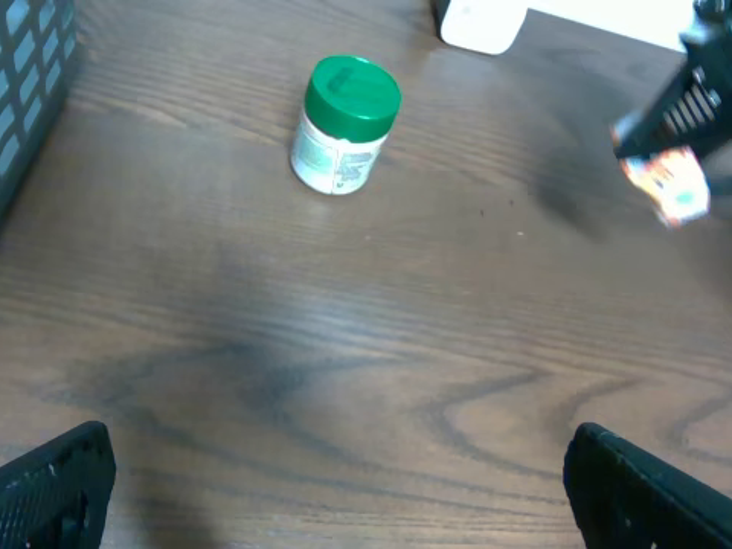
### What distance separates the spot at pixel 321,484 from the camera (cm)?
The camera is 28.4 cm from the spot at pixel 321,484.

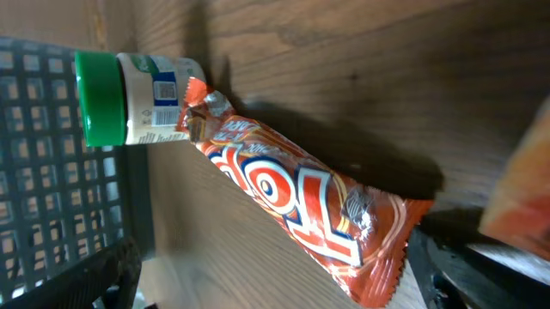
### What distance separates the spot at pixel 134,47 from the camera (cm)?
The camera is 37.8 cm from the spot at pixel 134,47.

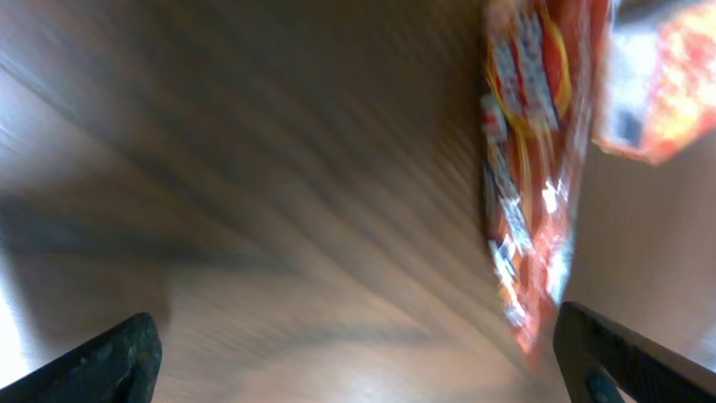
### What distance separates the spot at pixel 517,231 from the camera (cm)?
The camera is 15.3 cm from the spot at pixel 517,231.

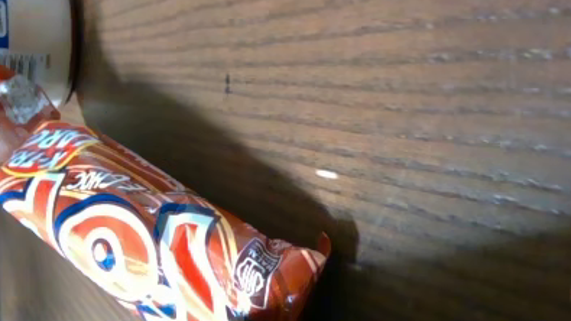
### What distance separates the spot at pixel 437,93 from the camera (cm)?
The camera is 7.0 cm from the spot at pixel 437,93.

